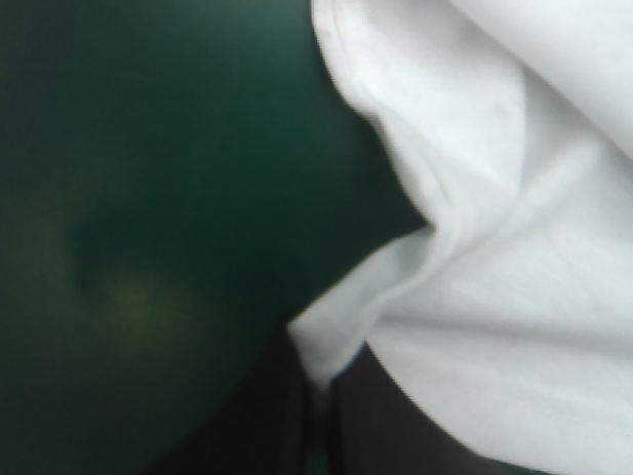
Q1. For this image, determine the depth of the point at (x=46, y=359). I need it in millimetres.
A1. 125 mm.

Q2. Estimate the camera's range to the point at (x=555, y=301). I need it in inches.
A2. 4.9 in.

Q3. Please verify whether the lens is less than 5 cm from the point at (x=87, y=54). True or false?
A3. False.

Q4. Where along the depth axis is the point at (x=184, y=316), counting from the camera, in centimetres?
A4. 12.3 cm.

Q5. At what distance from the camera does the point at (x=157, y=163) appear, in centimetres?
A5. 11.2 cm.

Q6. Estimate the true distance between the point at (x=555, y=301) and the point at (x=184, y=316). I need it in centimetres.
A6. 8.9 cm.

